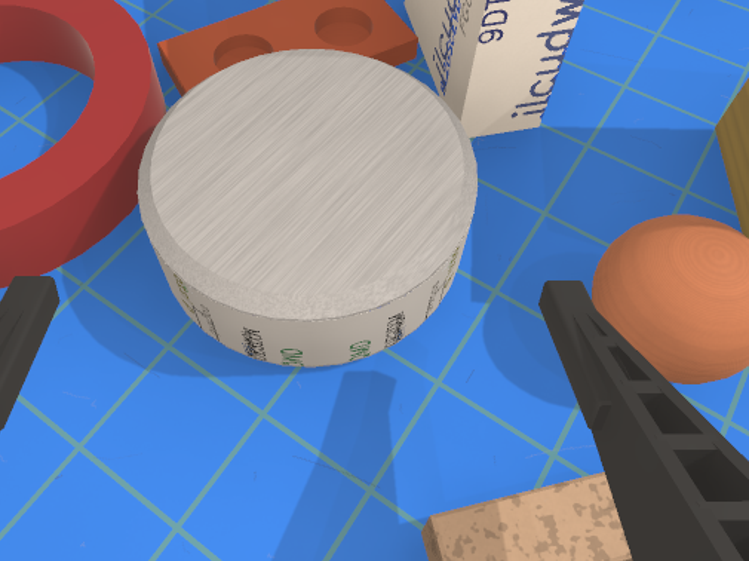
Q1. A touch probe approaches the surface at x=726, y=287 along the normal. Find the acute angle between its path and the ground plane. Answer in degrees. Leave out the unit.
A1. 67

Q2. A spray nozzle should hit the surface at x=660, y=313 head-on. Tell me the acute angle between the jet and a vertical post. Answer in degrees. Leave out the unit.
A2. 52

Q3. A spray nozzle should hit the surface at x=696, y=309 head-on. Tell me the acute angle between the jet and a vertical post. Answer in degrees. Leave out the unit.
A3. 37

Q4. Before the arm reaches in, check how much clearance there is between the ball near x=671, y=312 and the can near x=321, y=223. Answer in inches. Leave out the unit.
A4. 1.3

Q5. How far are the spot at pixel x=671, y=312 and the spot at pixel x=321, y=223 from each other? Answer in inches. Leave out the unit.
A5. 3.1

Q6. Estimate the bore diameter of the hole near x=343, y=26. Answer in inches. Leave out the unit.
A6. 0.8

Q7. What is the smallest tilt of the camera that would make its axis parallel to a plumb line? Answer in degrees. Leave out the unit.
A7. 29

